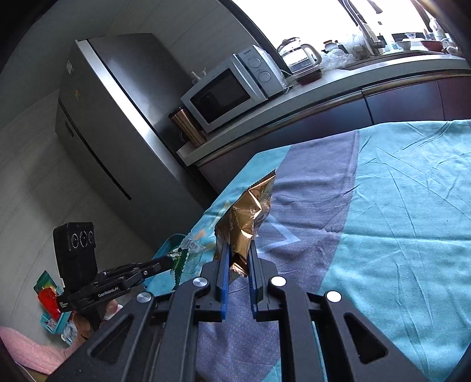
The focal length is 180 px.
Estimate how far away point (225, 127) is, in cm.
72.5
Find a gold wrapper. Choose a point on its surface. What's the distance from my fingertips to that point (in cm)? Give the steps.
Where the fingertips would meet: at (238, 253), depth ≈ 12.9 cm
Gold wrapper: at (238, 226), depth ≈ 11.7 cm
Ahead = object depth - fingertip depth = 11.7 - 12.9 = -1.2 cm
Right of the fingertips ≈ 0.0 cm
Down from the fingertips ≈ -2.2 cm
Straight-line distance = √(ahead² + right² + down²) = √((-1.2)² + 0.0² + (-2.2)²) = 2.5 cm
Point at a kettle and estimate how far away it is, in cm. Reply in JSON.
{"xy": [301, 57], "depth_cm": 63.2}
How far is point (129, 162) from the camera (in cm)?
75.6
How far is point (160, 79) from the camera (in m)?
0.757
